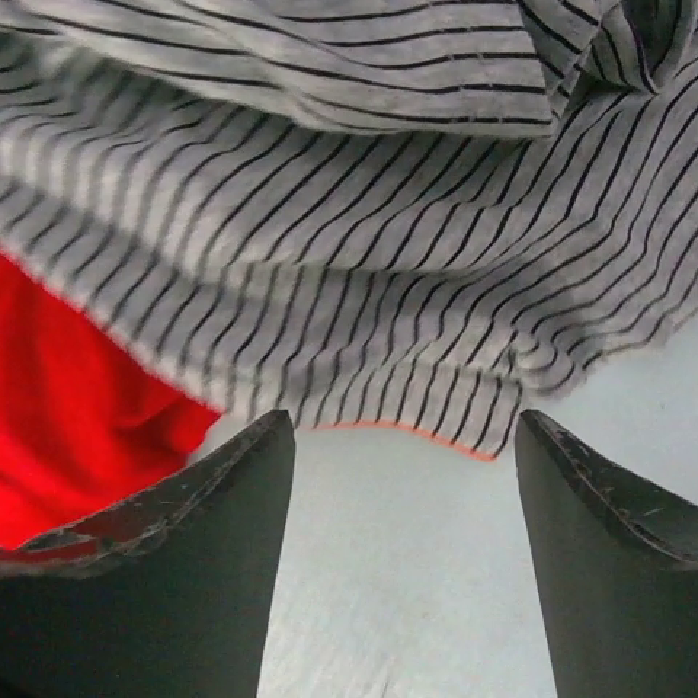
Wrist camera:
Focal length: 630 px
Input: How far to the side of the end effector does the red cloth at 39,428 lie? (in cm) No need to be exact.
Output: Left by 10 cm.
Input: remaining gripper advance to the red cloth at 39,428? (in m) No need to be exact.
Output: 0.01 m.
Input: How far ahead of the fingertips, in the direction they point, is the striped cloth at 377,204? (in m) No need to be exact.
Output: 0.04 m.
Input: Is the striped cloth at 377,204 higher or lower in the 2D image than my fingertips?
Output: Higher.
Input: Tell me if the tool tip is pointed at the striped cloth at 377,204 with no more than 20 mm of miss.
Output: No.
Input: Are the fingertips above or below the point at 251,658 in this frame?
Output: Above.
